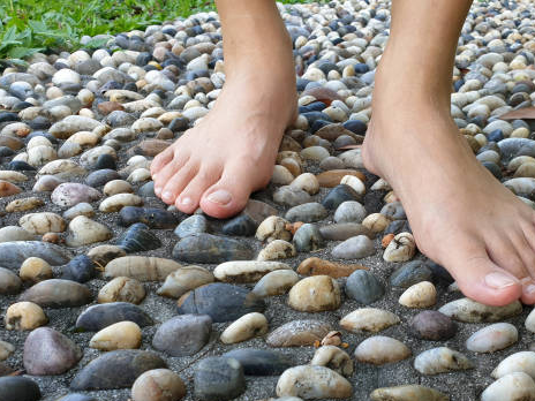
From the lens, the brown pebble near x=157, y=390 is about 27.0 inches away.
